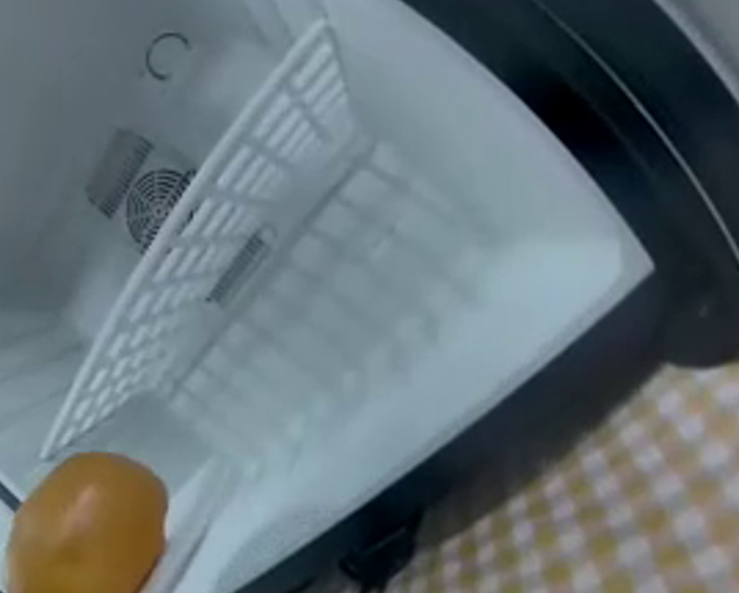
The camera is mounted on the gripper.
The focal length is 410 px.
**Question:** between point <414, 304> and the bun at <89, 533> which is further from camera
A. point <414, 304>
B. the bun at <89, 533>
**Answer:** A

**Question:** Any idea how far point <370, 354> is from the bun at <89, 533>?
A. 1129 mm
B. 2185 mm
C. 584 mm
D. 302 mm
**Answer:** D

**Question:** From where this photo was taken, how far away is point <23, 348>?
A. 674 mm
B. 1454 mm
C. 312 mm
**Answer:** C

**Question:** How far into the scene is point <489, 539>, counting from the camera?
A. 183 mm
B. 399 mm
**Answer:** A

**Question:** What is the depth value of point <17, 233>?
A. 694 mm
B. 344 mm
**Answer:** B

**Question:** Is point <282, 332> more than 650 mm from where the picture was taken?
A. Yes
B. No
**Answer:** B

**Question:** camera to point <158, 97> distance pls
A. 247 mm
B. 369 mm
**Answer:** B

